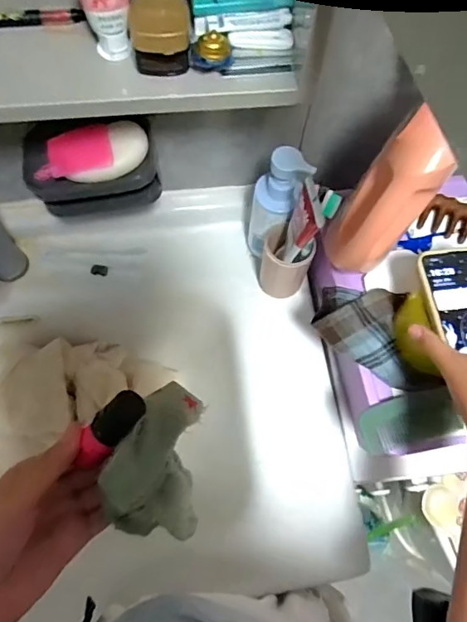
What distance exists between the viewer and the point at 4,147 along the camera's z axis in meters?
0.587

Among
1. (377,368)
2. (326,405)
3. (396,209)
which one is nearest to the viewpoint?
(396,209)

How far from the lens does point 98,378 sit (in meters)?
0.657

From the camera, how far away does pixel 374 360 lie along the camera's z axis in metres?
0.487

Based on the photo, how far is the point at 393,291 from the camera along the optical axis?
0.530 m

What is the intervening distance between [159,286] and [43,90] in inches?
12.12

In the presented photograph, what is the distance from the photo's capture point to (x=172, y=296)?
0.692 m

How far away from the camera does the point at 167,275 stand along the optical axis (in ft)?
2.228

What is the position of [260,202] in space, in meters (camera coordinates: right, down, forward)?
(0.032, -0.128, 0.562)

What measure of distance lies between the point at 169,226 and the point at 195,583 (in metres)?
0.445

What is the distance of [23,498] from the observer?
10.90 inches

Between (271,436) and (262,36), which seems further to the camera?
(271,436)

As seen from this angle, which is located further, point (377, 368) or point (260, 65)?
point (377, 368)

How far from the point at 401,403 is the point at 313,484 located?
0.491 ft

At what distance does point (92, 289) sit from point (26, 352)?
0.124 metres

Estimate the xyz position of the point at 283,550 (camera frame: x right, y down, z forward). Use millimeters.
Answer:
(56, 267, 522)

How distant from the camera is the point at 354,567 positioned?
510mm

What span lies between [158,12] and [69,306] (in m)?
0.400

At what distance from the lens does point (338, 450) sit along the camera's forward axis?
1.854 ft

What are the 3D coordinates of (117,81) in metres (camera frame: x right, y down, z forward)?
(-0.100, -0.198, 0.412)

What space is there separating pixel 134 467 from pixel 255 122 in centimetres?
43.1

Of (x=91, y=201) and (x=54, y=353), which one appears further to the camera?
(x=54, y=353)

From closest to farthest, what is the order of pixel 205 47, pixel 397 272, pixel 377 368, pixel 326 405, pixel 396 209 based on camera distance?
pixel 205 47 < pixel 396 209 < pixel 377 368 < pixel 397 272 < pixel 326 405
